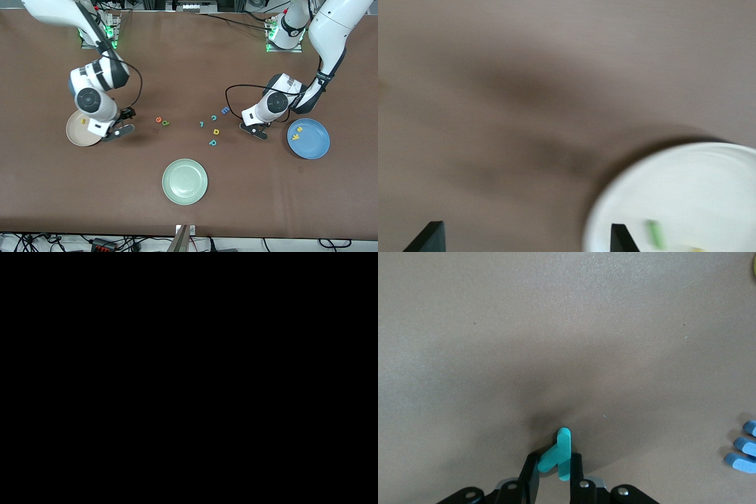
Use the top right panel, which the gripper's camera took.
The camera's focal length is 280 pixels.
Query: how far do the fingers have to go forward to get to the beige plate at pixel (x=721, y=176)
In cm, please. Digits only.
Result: 9.5
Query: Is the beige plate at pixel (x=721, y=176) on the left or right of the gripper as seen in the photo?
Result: right
